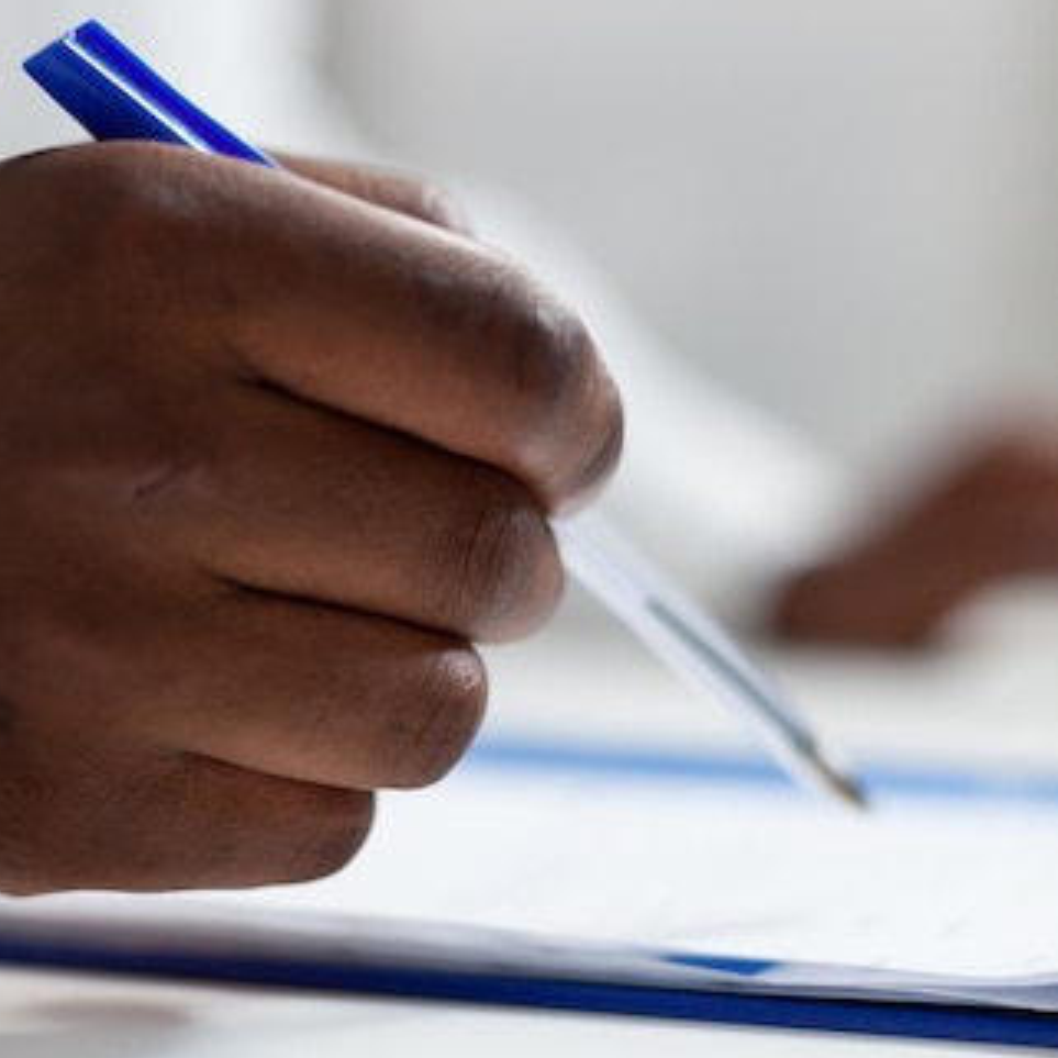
Seen from the camera, the blue pen lies at a depth of 42 cm.
The distance from the camera to the surface at (453,657) comes out to 40 cm.
The camera sees the surface at (113,107) at a depth of 39 cm.
The distance between the lens and the surface at (146,120) is 39 cm.
The surface at (304,601) lies at roughly 39 cm from the camera.
